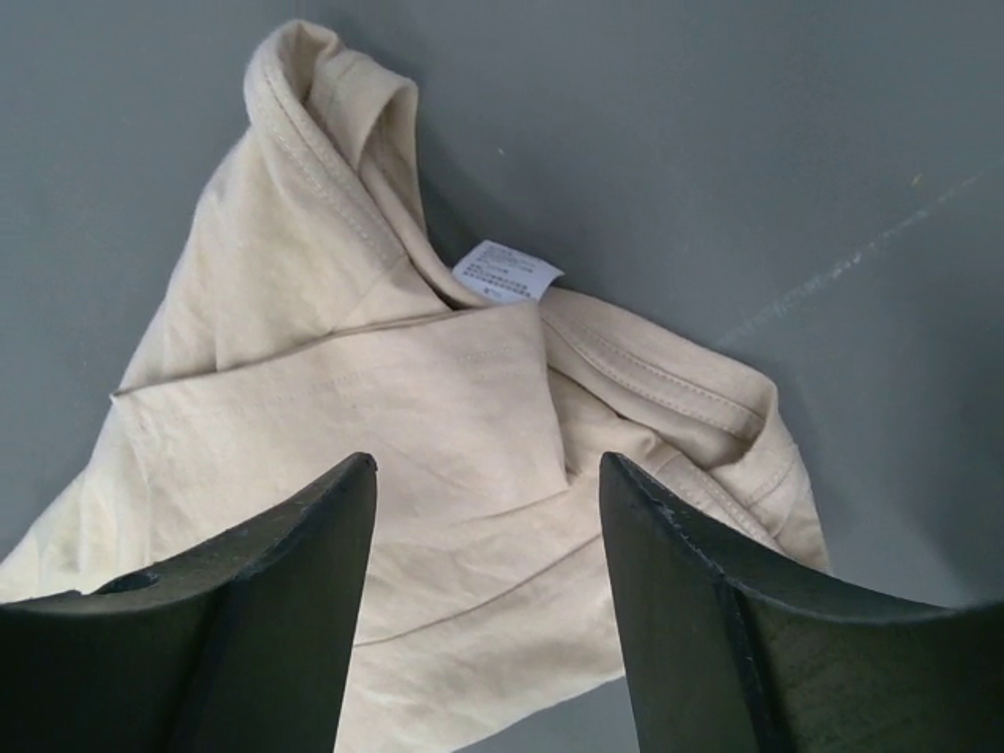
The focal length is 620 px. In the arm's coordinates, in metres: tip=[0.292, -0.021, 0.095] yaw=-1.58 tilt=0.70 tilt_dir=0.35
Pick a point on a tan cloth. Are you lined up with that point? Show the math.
Tan cloth: pixel (311, 338)
Going straight down, the gripper lands at: (538, 406)
Gap right in the picture ≈ -0.087 m
Gap up in the picture ≈ 0.017 m
Picture right, in the arm's axes = (cos(yaw), sin(yaw)) = (cos(-1.58), sin(-1.58)) = (-0.009, -1.000)
Picture up, in the arm's axes = (-sin(yaw), cos(yaw)) = (1.000, -0.009)
Move = gap right × picture right + gap up × picture up = -0.087 × (-0.009, -1.000) + 0.017 × (1.000, -0.009) = (0.018, 0.087) m
New position = tip + move = (0.292, -0.021) + (0.018, 0.087) = (0.310, 0.066) m
Length of the move = √(0.018² + 0.087²) = 0.089 m
Lined up (within 0.02 m)? 0.089 ≥ 0.02, so no
